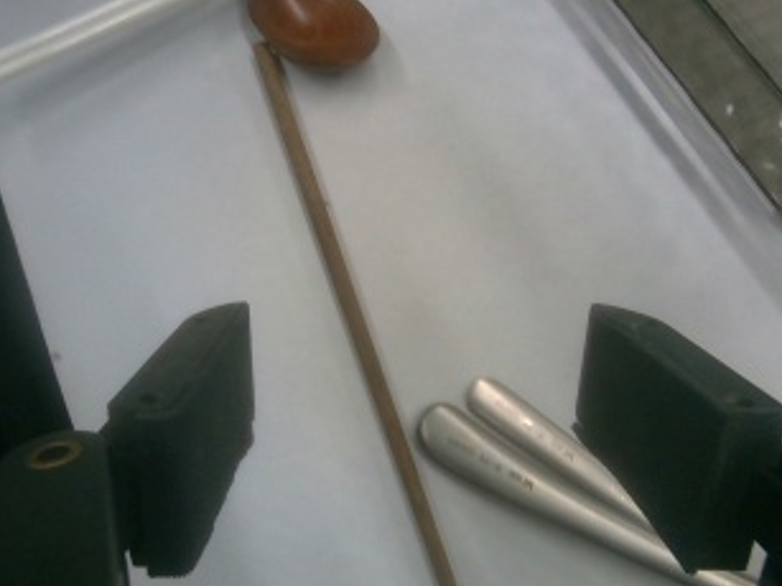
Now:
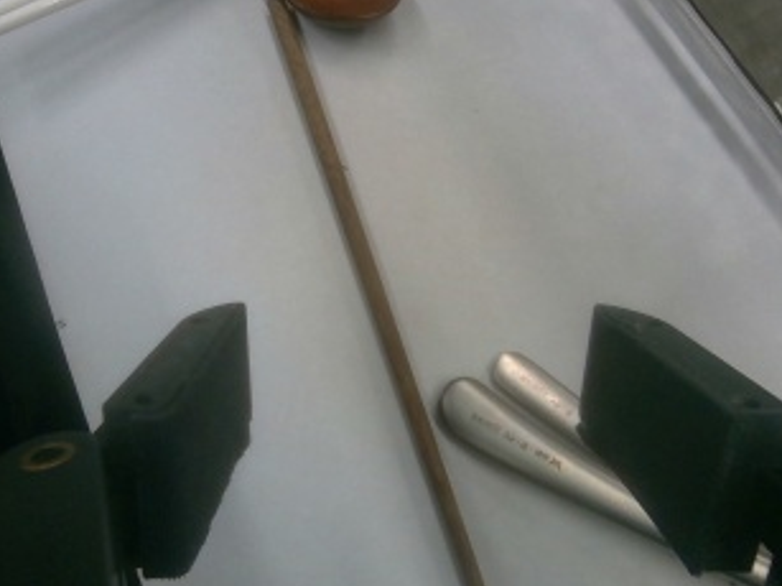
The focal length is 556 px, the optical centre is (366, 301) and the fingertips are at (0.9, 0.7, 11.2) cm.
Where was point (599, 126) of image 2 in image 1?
[568, 162]
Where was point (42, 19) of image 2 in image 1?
[40, 65]
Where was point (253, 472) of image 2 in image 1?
[238, 495]
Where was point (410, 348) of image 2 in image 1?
[390, 374]
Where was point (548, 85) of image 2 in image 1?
[519, 124]
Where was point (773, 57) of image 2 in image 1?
[725, 97]
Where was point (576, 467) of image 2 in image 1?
[548, 487]
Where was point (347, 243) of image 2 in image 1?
[330, 274]
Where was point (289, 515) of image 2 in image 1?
[272, 537]
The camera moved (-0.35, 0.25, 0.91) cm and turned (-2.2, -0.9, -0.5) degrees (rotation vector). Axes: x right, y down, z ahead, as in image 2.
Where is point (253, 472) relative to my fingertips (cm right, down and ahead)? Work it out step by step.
Same point in image 1: (238, 495)
Lens distortion: small
With the camera's turn undone = (238, 495) rotated by (2.2, 0.9, 0.5) degrees = (247, 470)
Parallax in x = 247 - 253 = -6 px, too small to triangulate
Estimated depth ≈ 16.8 cm
Right of the camera = (x - centre x) * depth / focal length = (253 - 366) * 16.8 / 556 = -3.4 cm
Down from the camera = (y - centre y) * depth / focal length = (472 - 301) * 16.8 / 556 = 5.2 cm
From the fingertips = (right, down, depth) - fingertips = (-3.4, 5.2, 16.8) - (0.9, 0.7, 11.2) = (-4.3, 4.5, 5.6) cm
If I closed now, would that point be between the fingertips? no
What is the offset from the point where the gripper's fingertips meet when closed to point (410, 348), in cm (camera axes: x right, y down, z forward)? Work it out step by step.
Same point in image 1: (390, 374)
Lens distortion: small
With the camera's turn undone = (390, 374) rotated by (2.2, 0.9, 0.5) degrees = (398, 353)
Parallax in x = 398 - 410 = -12 px
Pixels from centre = 398 - 366 = 32 px
Depth = (focal length * move right - pixels from centre * move ahead) / parallax = (556 * (-0.35) - 32 * 0.91) / (-12) = (-194.6 - 29.12) / (-12) = -223.72 / (-12) = 18.6 cm
Right of the camera = (x - centre x) * depth / focal length = (410 - 366) * 18.6 / 556 = 1.5 cm
Down from the camera = (y - centre y) * depth / focal length = (348 - 301) * 18.6 / 556 = 1.6 cm
From the fingertips = (right, down, depth) - fingertips = (1.5, 1.6, 18.6) - (0.9, 0.7, 11.2) = (0.6, 0.9, 7.4) cm
If I closed now, would that point be between the fingertips? no
